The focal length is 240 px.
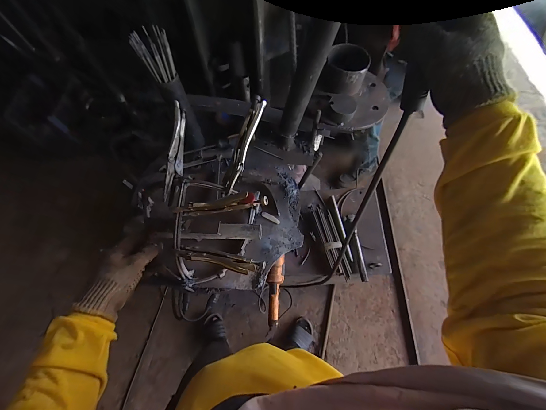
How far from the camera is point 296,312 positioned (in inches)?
48.83

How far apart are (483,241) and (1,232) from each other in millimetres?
2281

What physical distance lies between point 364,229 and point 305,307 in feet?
1.922

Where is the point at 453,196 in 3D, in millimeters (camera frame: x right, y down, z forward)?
(199, -9, 266)

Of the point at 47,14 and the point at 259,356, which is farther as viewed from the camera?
the point at 47,14

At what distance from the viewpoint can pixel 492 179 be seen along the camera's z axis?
0.770ft

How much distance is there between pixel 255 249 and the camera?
533 mm

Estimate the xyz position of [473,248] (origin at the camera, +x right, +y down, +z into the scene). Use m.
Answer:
(0.202, 0.044, 0.244)

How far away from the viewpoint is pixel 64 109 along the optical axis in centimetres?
146.6

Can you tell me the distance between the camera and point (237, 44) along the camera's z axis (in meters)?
0.627

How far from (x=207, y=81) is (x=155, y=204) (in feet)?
1.280

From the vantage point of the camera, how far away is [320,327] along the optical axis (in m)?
1.209

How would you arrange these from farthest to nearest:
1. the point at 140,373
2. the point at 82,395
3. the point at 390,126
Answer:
the point at 390,126 → the point at 140,373 → the point at 82,395

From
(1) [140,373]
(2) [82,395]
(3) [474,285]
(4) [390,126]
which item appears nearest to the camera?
(3) [474,285]

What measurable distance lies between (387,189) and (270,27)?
1.185 m

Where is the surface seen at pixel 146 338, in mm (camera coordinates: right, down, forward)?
(-627, 662, 1201)

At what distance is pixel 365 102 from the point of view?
2.190 feet

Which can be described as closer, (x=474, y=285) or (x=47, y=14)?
(x=474, y=285)

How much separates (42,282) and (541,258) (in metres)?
2.030

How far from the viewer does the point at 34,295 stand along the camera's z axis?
4.570 feet

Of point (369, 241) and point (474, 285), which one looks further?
point (369, 241)

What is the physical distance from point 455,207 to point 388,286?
1.154 meters
